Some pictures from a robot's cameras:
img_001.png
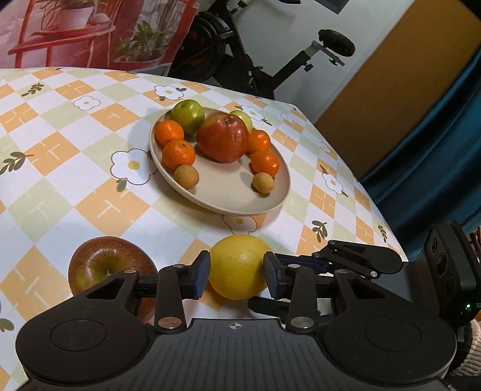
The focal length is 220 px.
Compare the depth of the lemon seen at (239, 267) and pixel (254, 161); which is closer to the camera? lemon seen at (239, 267)
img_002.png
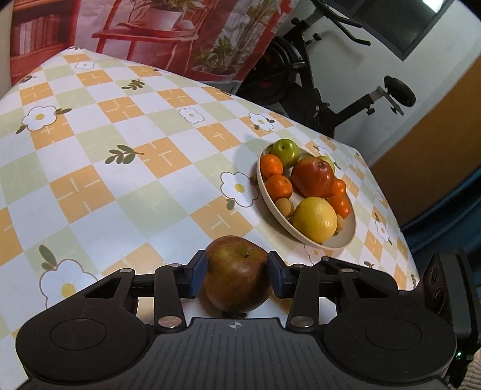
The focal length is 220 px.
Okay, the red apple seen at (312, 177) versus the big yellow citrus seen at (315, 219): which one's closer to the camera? big yellow citrus
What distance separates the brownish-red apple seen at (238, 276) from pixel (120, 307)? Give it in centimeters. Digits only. 9.3
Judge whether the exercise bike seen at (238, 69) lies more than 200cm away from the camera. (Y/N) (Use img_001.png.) N.
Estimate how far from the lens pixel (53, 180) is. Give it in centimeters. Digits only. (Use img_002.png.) 17.4
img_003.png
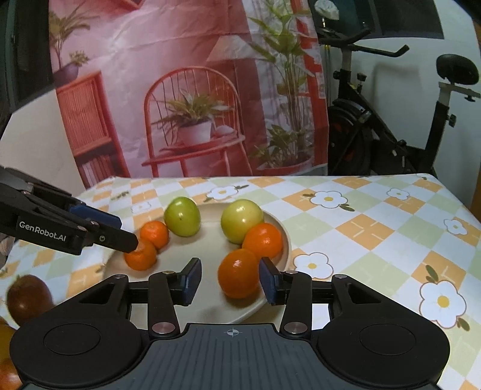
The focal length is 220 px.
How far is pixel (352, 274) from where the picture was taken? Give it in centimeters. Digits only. 17.9
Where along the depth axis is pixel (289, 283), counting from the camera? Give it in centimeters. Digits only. 9.9
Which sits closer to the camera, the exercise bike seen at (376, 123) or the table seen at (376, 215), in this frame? table
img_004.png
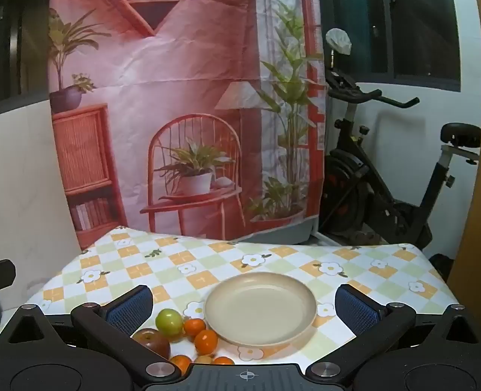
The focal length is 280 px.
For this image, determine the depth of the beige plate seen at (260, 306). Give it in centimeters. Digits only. 48.3
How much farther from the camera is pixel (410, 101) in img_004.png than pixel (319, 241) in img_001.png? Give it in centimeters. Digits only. 90.8
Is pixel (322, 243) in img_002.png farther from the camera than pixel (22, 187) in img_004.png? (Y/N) N.
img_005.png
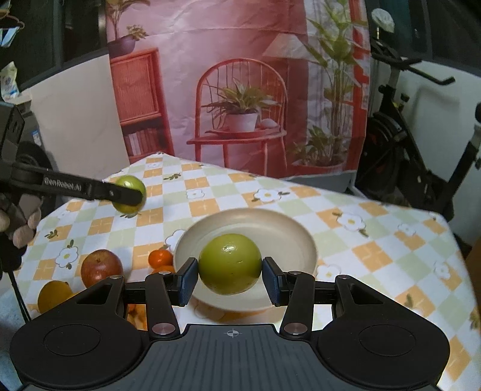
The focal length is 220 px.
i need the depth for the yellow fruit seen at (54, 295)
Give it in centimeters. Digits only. 20.3
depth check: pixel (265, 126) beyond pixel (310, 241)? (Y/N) Y.
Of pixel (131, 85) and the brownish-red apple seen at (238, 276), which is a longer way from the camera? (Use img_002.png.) pixel (131, 85)
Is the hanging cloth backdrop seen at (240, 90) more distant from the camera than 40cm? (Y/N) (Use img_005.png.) Y.
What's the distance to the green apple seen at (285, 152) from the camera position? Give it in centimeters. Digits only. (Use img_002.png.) 32.0
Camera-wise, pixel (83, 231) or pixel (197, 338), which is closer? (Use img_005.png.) pixel (197, 338)
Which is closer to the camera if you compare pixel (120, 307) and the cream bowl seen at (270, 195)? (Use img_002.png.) pixel (120, 307)
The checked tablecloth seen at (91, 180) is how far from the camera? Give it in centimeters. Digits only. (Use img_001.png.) 19.5
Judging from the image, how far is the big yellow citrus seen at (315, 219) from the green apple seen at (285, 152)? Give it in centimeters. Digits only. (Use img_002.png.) 11.6
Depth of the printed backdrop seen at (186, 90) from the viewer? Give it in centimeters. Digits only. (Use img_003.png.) 80.0
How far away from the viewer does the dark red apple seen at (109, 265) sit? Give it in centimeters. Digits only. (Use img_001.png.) 11.4
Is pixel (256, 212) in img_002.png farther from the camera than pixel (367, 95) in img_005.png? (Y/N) N.
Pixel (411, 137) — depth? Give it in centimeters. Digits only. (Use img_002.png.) 67.7
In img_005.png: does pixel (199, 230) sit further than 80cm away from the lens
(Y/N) N.
